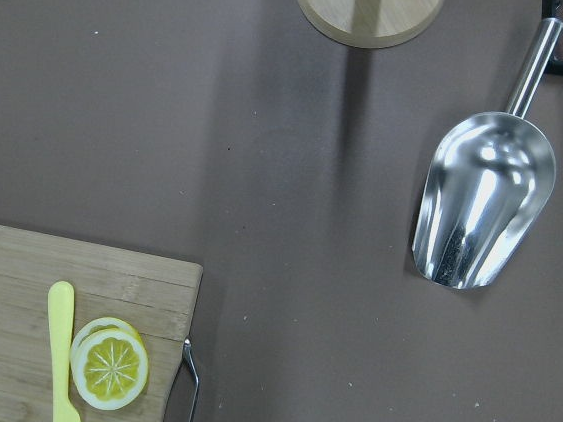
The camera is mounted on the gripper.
In this image, is pixel column 388, row 34 over 9 in away from the camera?
Answer: yep
Range to pixel column 433, row 146? Reply in plain English.
Answer: The scene depth at pixel column 433, row 146 is 17.0 in.
Compute the depth of pixel column 139, row 182 in camera coordinates. Reply in plain English.
Answer: Pixel column 139, row 182 appears at a camera distance of 16.7 in.
Depth estimate for pixel column 192, row 329, please. Reply in plain English.
Answer: Relative to the camera, pixel column 192, row 329 sits at a depth of 15.4 in.
Measure pixel column 433, row 146 to pixel column 388, row 34, straight line. Reply in plain English.
Answer: The distance separating pixel column 433, row 146 and pixel column 388, row 34 is roughly 4.6 in.
